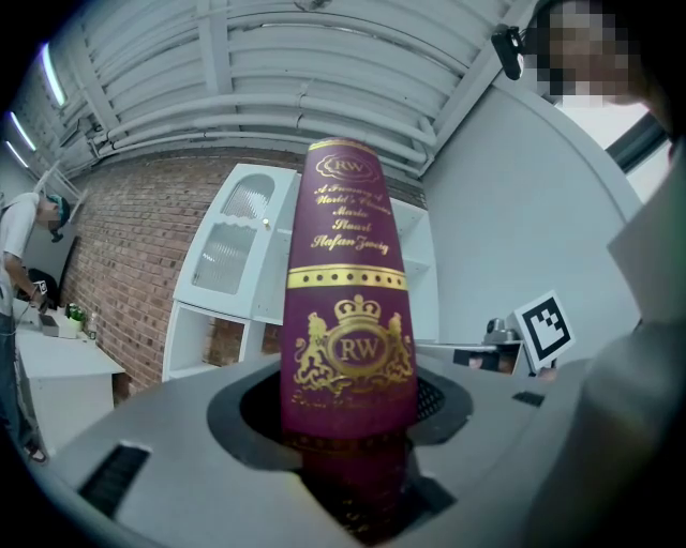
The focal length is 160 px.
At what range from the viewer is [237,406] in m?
0.042

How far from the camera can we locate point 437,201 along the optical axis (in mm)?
1172

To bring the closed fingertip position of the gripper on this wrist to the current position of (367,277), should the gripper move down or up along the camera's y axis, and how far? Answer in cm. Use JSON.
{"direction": "up", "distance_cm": 5.2}

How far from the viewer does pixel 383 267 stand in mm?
72

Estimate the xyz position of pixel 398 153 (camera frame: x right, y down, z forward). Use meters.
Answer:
(0.416, -0.914, 1.032)

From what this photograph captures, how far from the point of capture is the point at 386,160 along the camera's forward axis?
1.132 meters

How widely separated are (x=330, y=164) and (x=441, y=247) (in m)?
1.261

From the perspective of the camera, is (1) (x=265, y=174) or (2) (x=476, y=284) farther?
(2) (x=476, y=284)

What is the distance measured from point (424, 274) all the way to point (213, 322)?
3.453 feet

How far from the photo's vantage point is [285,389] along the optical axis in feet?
0.200

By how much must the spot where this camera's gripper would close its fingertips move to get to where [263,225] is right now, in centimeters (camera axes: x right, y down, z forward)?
(-29.8, -22.8, 42.7)

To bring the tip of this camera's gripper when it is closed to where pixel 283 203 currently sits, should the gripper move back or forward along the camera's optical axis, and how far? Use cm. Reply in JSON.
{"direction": "forward", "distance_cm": 48.1}

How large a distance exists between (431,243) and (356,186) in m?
0.782

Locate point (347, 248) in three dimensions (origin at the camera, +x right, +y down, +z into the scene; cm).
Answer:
(0.2, -1.1, 6.9)

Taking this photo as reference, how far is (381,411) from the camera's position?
0.053 m

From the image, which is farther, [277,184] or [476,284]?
[476,284]

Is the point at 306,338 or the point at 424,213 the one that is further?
the point at 424,213

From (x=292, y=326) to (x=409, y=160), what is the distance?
5.314ft

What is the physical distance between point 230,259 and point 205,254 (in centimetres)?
10.9

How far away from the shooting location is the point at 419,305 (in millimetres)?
713

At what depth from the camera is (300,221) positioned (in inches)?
3.21

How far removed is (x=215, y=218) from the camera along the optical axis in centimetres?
50.2

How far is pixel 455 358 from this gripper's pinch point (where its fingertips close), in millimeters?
116

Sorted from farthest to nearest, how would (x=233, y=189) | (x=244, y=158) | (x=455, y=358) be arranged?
1. (x=244, y=158)
2. (x=233, y=189)
3. (x=455, y=358)

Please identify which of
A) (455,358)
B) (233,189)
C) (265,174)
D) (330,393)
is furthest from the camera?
(265,174)

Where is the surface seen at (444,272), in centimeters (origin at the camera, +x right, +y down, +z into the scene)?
(71.4, -0.7, 104.0)

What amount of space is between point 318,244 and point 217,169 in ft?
5.013
